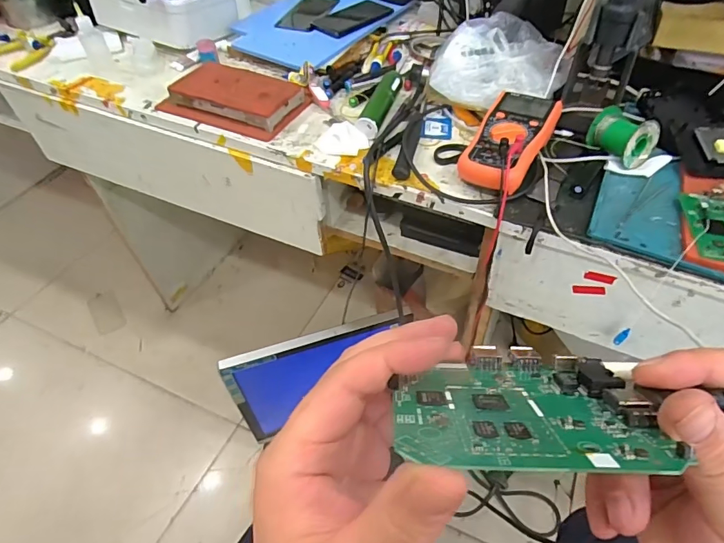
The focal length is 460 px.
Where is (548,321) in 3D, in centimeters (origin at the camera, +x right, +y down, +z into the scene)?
(27.5, 7.3, 64.5)

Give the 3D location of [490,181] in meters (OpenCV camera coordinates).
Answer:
(0.155, -0.108, 0.536)

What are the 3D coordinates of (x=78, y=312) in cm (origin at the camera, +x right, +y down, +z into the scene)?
(-85.4, 12.5, 148.0)

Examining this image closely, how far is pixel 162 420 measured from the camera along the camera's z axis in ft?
4.362

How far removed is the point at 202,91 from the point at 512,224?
495mm

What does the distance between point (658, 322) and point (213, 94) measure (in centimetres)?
69.7

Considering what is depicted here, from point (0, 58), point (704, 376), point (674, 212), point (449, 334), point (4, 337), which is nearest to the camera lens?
point (704, 376)

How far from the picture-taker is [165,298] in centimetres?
141.8

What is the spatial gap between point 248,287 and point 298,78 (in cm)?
90.6

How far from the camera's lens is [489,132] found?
58.1 centimetres

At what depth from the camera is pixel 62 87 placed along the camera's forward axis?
31.08 inches

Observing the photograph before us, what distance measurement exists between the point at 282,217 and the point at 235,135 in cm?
13.7

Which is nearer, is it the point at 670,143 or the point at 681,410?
the point at 681,410

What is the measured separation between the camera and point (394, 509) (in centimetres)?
14.3

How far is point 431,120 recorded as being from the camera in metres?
0.697

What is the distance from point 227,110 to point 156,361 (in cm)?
94.9

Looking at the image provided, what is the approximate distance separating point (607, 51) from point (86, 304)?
1.538 metres

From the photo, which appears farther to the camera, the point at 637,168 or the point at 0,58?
the point at 0,58

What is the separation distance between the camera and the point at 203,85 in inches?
28.13

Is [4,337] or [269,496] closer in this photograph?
[269,496]

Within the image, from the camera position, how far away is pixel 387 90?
701 millimetres

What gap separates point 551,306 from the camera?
0.622m

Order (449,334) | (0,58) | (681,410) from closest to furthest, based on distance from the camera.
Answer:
1. (681,410)
2. (449,334)
3. (0,58)
